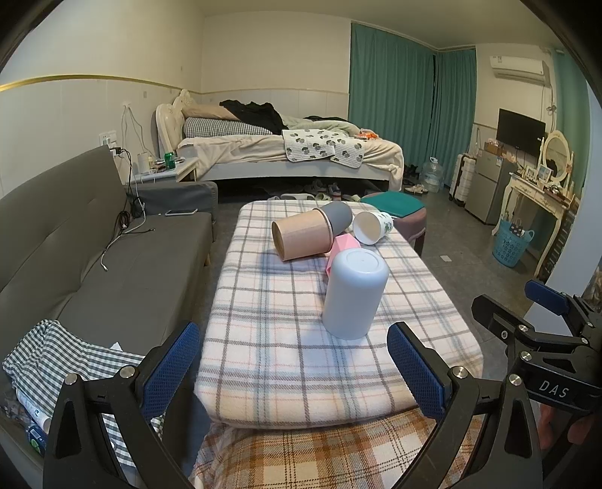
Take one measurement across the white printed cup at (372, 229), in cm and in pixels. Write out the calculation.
Real span ≈ 6.9 cm
Opposite edges: (372, 212), (372, 245)
Span in pixels = 245 − 212 = 33 px
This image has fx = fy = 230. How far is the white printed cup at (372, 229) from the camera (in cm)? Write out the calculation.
Distance = focal length × real span / span in pixels = 230 × 6.9 / 33 = 48.1 cm
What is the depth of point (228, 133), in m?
1.72
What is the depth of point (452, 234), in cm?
165.7
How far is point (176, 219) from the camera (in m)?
1.02
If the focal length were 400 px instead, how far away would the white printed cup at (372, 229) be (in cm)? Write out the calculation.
Distance = focal length × real span / span in pixels = 400 × 6.9 / 33 = 83.6 cm
